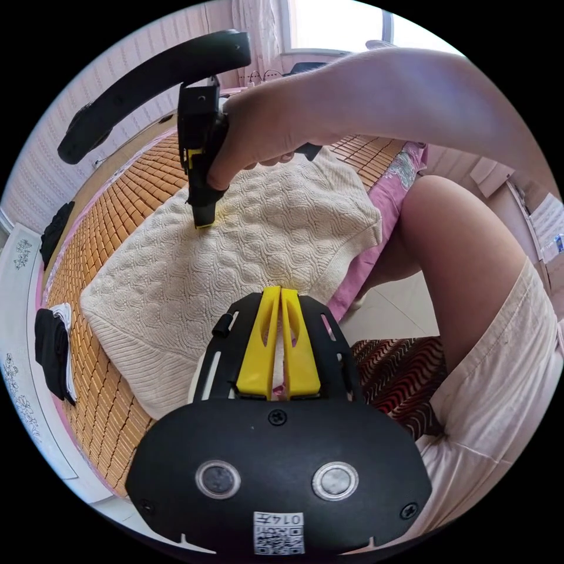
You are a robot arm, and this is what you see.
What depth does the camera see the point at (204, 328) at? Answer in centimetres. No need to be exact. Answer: 18 centimeters
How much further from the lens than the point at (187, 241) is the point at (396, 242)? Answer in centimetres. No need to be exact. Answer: 13 centimeters
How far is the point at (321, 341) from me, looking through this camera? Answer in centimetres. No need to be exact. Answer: 8 centimeters
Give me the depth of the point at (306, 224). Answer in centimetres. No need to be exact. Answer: 21 centimeters
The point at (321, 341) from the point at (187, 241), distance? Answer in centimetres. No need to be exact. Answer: 20 centimeters
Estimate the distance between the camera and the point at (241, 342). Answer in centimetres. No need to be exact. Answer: 8 centimeters
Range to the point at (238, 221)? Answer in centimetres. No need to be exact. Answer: 20 centimeters
